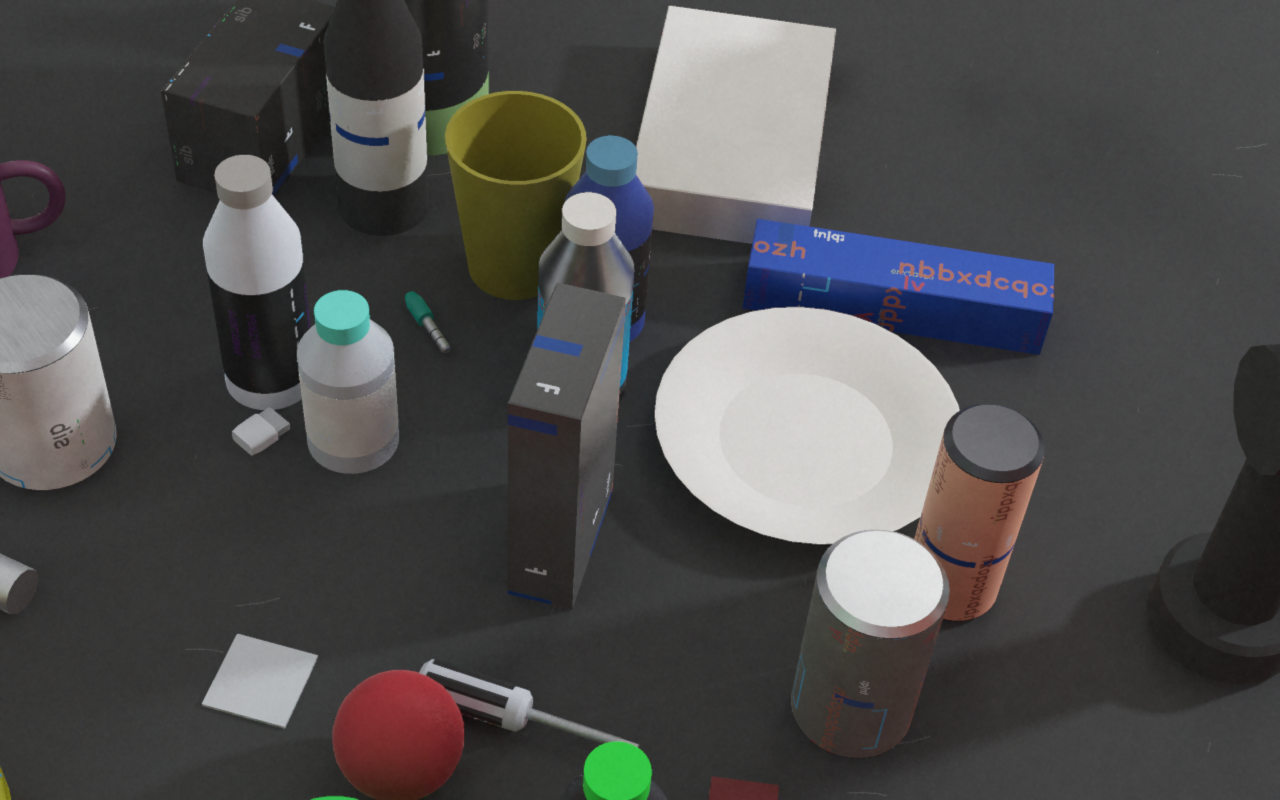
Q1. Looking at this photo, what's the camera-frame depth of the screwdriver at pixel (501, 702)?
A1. 0.996m

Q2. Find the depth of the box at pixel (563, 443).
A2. 0.958m

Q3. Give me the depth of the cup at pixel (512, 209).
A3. 1.147m

